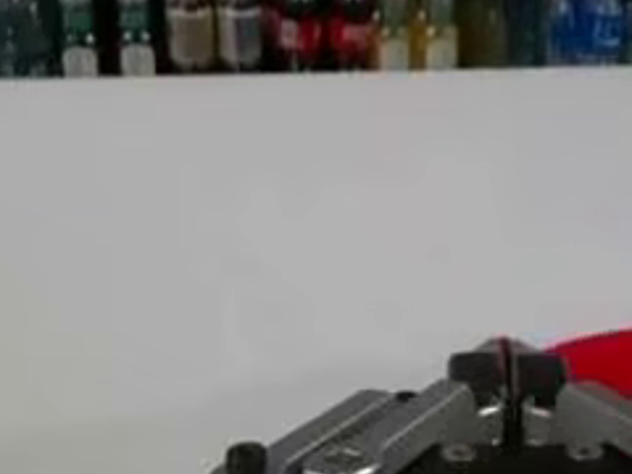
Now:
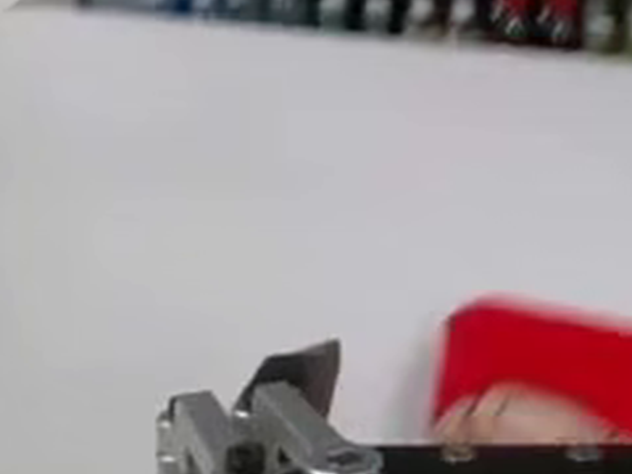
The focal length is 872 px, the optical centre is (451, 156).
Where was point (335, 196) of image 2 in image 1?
[223, 389]
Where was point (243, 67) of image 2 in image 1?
[2, 153]
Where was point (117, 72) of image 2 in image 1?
out of view
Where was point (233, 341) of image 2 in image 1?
out of view
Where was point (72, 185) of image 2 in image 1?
out of view
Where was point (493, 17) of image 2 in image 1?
out of view
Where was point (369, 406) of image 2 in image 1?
out of view
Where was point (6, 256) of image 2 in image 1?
out of view
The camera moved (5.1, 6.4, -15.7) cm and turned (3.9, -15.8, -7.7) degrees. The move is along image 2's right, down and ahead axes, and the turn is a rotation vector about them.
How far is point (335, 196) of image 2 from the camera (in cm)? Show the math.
In image 1: (223, 389)
Lens distortion: small
With the camera's turn undone = (223, 389) rotated by (-3.9, 15.8, 7.7) degrees = (434, 428)
Parallax in y = 428 − 196 = 232 px
Pixels from centre = 428 − 156 = 272 px
Depth = (focal length × move down − pixels from centre × move ahead) ÷ parallax = (872 × 6.4 − 272 × (-15.7)) ÷ 232 = (5580.8 − (-4270.4)) ÷ 232 = 9851.2 ÷ 232 = 42.5 cm
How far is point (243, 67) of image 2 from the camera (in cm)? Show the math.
In image 1: (2, 153)
Lens distortion: small
With the camera's turn undone = (2, 153) rotated by (-3.9, 15.8, 7.7) degrees = (274, 171)
Parallax in y = 171 − 67 = 104 px
Pixels from centre = 171 − 156 = 15 px
Depth = (focal length × move down − pixels from centre × move ahead) ÷ parallax = (872 × 6.4 − 15 × (-15.7)) ÷ 104 = (5580.8 − (-235.5)) ÷ 104 = 5816.3 ÷ 104 = 55.9 cm
